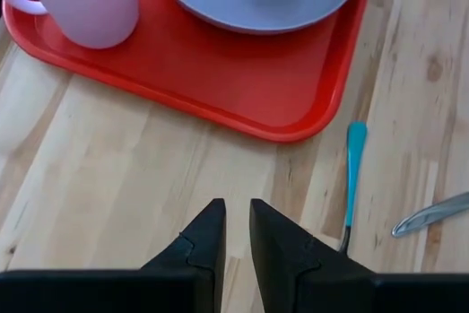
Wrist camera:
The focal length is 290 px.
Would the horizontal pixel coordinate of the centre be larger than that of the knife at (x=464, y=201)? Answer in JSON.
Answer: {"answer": "no"}
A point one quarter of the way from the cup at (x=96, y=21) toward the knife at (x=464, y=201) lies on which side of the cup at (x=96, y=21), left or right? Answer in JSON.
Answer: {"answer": "right"}
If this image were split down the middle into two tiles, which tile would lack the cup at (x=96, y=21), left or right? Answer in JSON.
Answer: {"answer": "right"}
